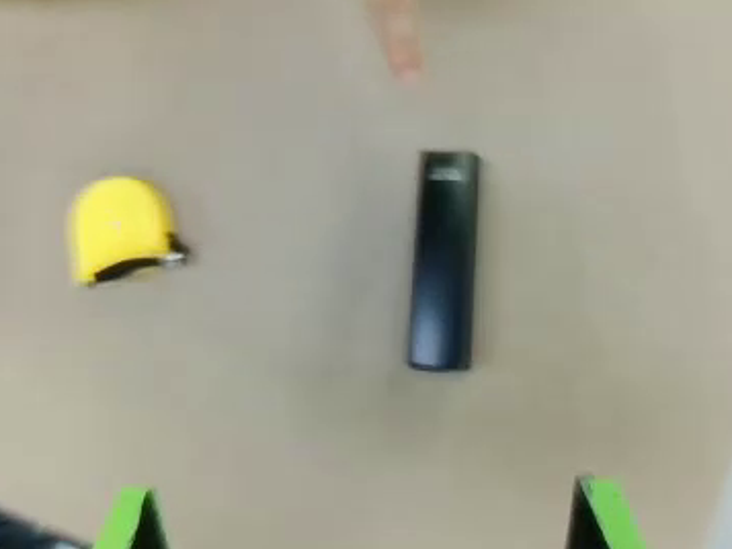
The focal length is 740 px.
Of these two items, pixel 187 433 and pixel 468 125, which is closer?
pixel 468 125

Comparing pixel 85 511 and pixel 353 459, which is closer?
pixel 353 459

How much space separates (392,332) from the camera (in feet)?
1.358

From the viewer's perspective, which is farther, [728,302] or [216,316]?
[216,316]

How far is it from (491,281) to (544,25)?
148 millimetres

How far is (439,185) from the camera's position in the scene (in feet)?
1.210

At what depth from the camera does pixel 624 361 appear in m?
0.393

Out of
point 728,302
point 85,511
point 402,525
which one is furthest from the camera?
point 85,511

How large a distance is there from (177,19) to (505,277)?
25.1cm

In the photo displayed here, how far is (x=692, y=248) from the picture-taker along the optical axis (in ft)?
1.264

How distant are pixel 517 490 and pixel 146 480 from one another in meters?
0.226

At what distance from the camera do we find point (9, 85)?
1.490ft

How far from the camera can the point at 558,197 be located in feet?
1.303

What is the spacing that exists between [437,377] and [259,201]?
14.2 cm

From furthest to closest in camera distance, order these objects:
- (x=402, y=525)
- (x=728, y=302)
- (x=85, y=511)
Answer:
1. (x=85, y=511)
2. (x=402, y=525)
3. (x=728, y=302)

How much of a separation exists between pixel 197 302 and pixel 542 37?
0.821ft

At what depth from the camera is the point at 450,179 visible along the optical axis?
36.8 cm

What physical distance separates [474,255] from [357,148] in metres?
0.096

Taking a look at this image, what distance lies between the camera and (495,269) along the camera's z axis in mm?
404

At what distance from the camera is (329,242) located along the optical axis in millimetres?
419

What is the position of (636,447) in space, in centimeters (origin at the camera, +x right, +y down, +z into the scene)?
(15.2, 9.8, 39.3)

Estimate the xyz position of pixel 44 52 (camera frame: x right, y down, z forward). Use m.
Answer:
(-0.214, -0.146, 0.449)

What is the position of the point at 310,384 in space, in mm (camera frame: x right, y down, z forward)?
(-32, 63, 423)
